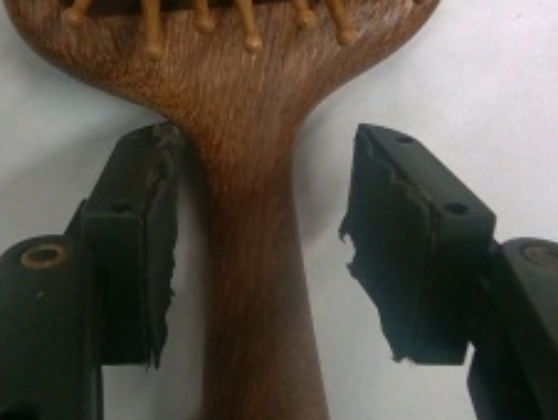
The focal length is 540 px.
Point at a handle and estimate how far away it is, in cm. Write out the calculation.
Position in the image: (262, 386)
Endpoints: (207, 302), (306, 296)
Size in pixels = √((306 - 207)² + (302 - 296)²) = 99 px
Physical size ≈ 1.7 cm
Distance from the camera = focal length · physical size / size in pixels = 540 · 1.7 / 99 = 9.3 cm
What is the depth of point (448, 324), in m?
0.07
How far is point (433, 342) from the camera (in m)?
0.07
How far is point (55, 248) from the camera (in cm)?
6.9
